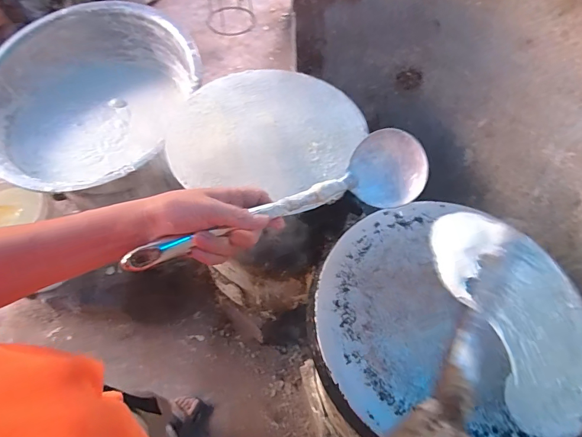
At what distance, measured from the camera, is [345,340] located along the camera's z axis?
531 millimetres

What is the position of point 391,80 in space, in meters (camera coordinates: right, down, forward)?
(0.278, -0.383, 1.083)

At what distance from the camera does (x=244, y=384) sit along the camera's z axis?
4.278 ft

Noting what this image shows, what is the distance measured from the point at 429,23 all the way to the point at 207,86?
1.866ft

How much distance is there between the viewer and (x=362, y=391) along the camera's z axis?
19.58 inches

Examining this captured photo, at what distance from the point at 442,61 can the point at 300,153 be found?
1.873ft

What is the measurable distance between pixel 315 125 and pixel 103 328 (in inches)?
42.78

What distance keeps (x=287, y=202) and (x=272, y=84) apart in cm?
47.4

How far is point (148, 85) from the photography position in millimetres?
1184

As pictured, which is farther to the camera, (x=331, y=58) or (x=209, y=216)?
(x=331, y=58)

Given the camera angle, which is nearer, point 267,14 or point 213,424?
point 213,424

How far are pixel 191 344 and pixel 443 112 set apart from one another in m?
1.106

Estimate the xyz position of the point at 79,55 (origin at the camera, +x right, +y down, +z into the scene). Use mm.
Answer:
(-622, -479, 1147)

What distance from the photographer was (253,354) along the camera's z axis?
134.9cm

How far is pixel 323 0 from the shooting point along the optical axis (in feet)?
3.022

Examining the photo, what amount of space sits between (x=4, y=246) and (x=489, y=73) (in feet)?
3.515

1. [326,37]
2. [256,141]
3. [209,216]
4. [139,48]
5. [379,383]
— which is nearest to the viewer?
[209,216]

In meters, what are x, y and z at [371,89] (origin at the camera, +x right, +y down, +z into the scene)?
(0.230, -0.366, 1.111)

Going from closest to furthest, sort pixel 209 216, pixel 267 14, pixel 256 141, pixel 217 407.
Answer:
1. pixel 209 216
2. pixel 256 141
3. pixel 217 407
4. pixel 267 14

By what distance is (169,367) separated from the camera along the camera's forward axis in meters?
1.332

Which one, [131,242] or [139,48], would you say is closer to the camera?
[131,242]

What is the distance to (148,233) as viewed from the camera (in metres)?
0.356

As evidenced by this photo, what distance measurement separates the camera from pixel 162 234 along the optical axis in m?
0.356
